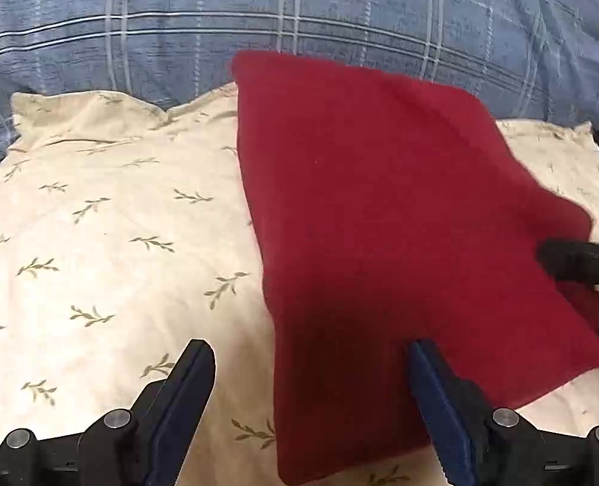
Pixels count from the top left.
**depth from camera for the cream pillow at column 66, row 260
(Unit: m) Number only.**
0.177

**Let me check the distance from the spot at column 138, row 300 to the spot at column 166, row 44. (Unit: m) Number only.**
0.221

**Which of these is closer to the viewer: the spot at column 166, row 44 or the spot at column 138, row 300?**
spot at column 138, row 300

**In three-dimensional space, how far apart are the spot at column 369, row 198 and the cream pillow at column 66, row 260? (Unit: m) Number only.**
0.164

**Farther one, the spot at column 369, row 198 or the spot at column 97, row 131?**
spot at column 97, row 131

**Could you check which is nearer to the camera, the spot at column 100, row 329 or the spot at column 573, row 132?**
spot at column 100, row 329

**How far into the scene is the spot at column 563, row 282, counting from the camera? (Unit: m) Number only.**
0.147

